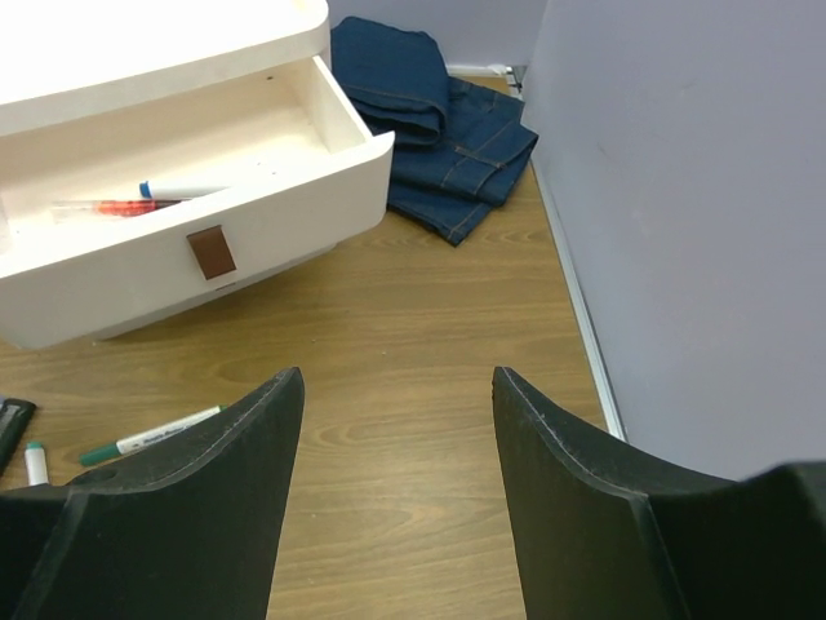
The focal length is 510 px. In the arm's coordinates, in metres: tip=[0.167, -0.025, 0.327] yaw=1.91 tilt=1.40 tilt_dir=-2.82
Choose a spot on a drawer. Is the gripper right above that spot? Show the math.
Drawer: pixel (276, 136)
Going straight down, the gripper lands at: (373, 526)
Offset right in the image ≈ -0.091 m
Offset up in the image ≈ 0.269 m
Image right, in the arm's axes = (cos(yaw), sin(yaw)) = (cos(1.91), sin(1.91)) = (-0.333, 0.943)
Image up, in the arm's axes = (-sin(yaw), cos(yaw)) = (-0.943, -0.333)
Move = offset right × image right + offset up × image up = -0.091 × (-0.333, 0.943) + 0.269 × (-0.943, -0.333) = (-0.223, -0.175) m
New position = tip + move = (0.167, -0.025) + (-0.223, -0.175) = (-0.056, -0.200) m
Distance to move = √((-0.223)² + (-0.175)²) = 0.283 m
Lined up (within 0.02 m)? 0.283 ≥ 0.02, so no
